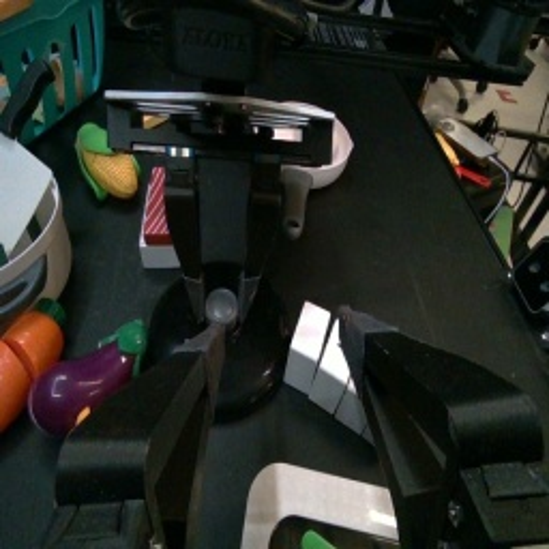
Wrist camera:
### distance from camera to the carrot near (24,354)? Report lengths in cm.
I'd estimate 22.6 centimetres.

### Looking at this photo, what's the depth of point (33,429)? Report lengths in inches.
I'd estimate 9.1 inches.

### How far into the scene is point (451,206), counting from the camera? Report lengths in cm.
I'd estimate 42.1 centimetres.

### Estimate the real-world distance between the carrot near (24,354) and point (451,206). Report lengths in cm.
Roughly 45.1 centimetres.

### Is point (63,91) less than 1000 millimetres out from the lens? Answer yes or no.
yes

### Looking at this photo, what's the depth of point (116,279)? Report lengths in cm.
Its depth is about 30.7 centimetres.

